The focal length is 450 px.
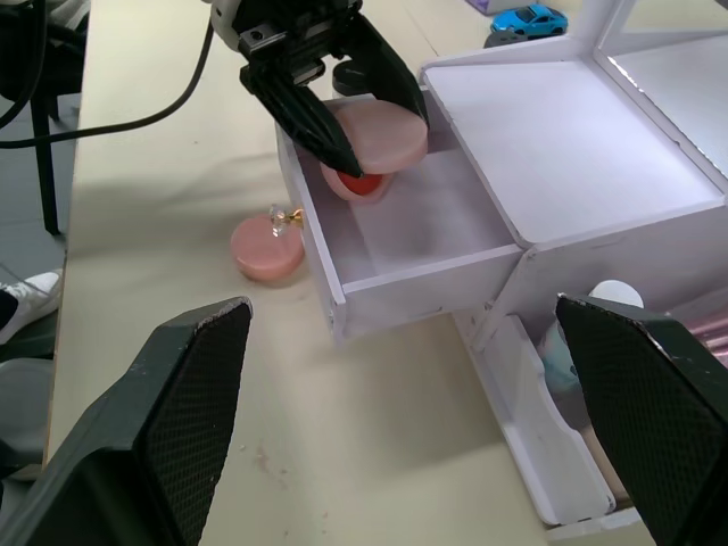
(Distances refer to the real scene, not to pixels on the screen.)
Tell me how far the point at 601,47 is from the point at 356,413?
30.3cm

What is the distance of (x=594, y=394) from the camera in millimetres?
90

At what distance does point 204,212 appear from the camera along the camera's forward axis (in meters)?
0.366

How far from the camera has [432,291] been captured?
21.5cm

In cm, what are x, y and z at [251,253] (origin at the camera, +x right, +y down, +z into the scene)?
(-8.5, -1.3, 33.2)

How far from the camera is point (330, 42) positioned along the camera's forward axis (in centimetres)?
25.0

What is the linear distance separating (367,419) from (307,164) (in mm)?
166

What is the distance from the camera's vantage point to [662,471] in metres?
0.068

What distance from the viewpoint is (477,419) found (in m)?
0.286

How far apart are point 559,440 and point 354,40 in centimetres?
24.4

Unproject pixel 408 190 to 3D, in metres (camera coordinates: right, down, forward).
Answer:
(0.027, -0.051, 0.285)

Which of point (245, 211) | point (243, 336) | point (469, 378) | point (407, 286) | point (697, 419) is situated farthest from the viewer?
point (245, 211)

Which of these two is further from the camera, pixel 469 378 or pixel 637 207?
pixel 469 378

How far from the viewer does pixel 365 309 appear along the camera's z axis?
211mm

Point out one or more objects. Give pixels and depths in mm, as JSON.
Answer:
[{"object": "open drawer", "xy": [398, 243], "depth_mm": 260}, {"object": "loose sponge", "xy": [267, 248], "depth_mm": 335}]

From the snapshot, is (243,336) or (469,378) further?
(469,378)

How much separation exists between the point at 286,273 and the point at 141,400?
272mm

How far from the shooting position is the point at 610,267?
23.8 cm
